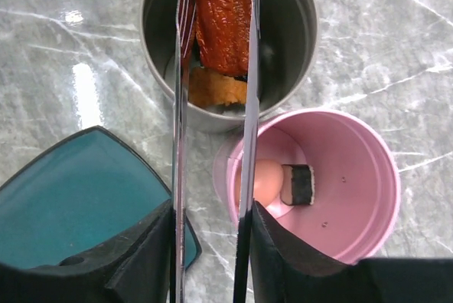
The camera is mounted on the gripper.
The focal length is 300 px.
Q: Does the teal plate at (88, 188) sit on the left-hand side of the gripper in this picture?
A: Yes
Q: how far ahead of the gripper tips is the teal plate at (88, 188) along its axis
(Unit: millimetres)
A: About 97 mm
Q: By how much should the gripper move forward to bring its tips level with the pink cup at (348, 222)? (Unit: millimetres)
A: About 33 mm
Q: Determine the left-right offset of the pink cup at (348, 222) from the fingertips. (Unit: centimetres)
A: Right 10.0 cm
